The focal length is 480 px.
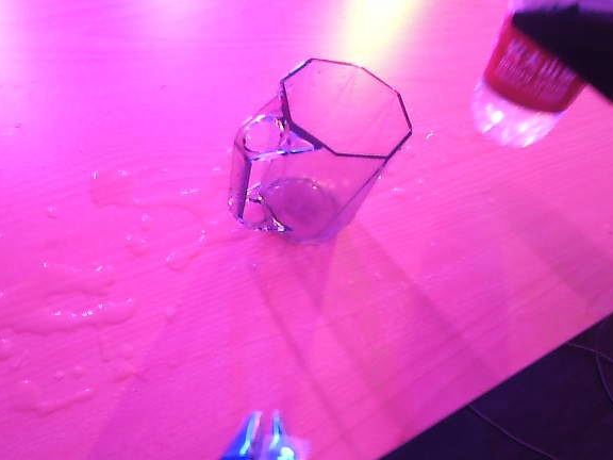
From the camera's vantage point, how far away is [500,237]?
0.404 m

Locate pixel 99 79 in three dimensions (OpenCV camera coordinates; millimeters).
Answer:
(-160, -117, 380)

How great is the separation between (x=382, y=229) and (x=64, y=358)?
231 mm

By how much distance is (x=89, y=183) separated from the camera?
12.85 inches

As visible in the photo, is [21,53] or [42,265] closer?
[42,265]

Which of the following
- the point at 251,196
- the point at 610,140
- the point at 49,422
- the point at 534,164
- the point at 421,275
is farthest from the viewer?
the point at 610,140

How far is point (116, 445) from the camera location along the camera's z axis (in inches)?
9.70

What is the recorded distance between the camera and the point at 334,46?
0.489 meters

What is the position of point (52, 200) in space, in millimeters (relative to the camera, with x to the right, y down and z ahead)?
(-162, -19, 313)

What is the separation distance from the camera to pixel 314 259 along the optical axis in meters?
0.342

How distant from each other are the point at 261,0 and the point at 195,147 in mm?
217

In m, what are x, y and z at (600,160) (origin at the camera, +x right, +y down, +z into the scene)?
(0.308, -0.073, 0.507)

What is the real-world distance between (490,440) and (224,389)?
1097 mm

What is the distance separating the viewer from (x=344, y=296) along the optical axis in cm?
33.1

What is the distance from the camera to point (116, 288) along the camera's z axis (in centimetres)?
29.2

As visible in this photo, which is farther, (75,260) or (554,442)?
(554,442)

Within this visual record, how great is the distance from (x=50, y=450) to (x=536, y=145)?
479 mm

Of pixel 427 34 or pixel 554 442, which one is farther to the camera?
pixel 554 442

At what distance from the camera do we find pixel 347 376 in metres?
0.300

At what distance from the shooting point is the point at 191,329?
29.0 cm

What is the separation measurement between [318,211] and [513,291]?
0.580 feet

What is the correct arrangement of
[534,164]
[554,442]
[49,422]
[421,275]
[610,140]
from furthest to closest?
[554,442] > [610,140] > [534,164] > [421,275] > [49,422]

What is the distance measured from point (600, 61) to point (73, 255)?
31.9 centimetres
